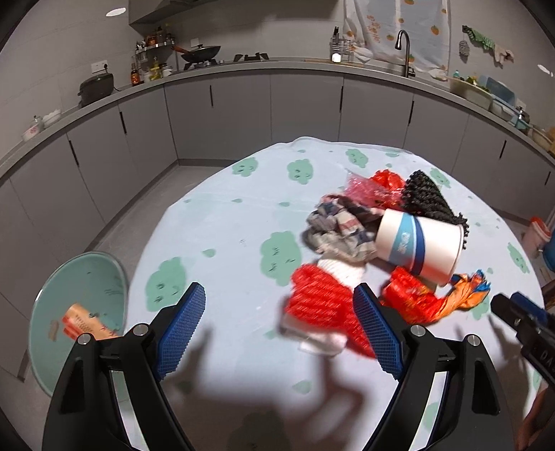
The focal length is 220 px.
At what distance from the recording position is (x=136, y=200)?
1.300m

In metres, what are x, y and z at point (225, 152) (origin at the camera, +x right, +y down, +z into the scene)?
(-0.379, -0.534, 1.532)

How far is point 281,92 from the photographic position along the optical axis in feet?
3.774

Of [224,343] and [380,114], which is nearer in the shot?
[224,343]

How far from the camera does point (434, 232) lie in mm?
168

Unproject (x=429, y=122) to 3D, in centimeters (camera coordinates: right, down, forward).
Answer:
(92.4, -63.2, 100.2)

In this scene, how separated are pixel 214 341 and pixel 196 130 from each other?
1.618 metres

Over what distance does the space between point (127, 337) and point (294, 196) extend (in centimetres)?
27.3

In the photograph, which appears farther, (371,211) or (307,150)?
(307,150)

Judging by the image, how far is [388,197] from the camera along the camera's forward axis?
0.750ft

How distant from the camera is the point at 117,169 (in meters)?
1.062

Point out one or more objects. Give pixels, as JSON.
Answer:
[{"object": "orange packet", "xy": [86, 324]}]

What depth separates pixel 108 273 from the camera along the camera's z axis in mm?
255

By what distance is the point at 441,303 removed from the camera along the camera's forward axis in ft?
0.476

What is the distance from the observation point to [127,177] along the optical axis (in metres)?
1.164

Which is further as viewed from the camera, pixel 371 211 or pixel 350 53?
pixel 350 53

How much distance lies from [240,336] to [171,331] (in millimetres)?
100

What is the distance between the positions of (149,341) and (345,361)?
0.143 metres
